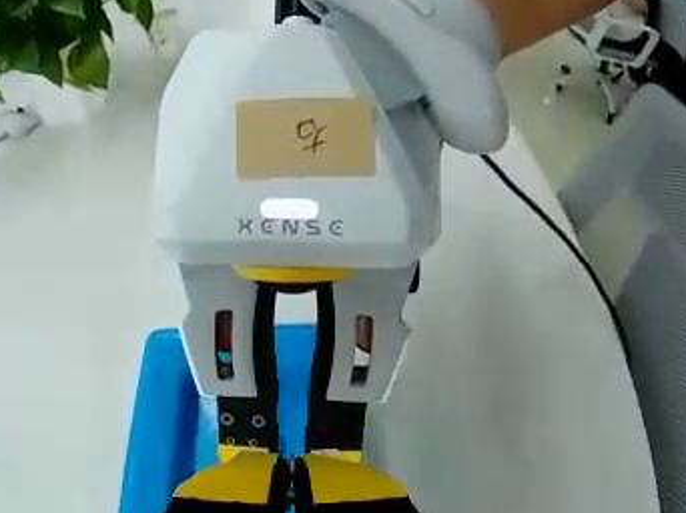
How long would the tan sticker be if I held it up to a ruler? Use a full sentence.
The estimated length of the tan sticker is 2.5 cm.

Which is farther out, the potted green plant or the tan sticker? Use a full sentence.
Of the potted green plant and the tan sticker, the one sitting further away is the potted green plant.

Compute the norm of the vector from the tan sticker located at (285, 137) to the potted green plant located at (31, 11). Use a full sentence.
The Euclidean distance from the tan sticker located at (285, 137) to the potted green plant located at (31, 11) measures 50.4 cm.

